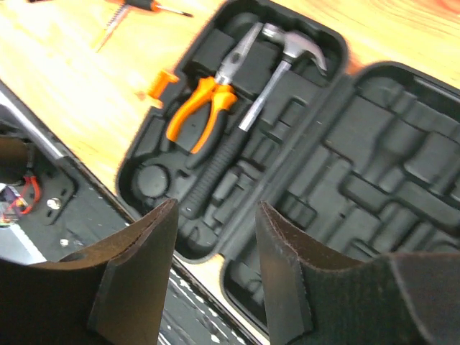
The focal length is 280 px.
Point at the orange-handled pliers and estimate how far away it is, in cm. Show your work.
Position in the image: (214, 90)
Opposite edges: (201, 78), (234, 102)
Span in the image = sqrt((234 - 201)^2 + (102 - 78)^2) = 41 px
True span ≈ 4.3 cm
Depth = focal length * true span / span in the image = 280 * 4.3 / 41 = 29.4 cm
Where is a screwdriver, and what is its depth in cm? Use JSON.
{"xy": [111, 25], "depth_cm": 36.4}
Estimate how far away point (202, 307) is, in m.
0.296
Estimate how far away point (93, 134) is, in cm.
36.1
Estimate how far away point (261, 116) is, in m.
0.266
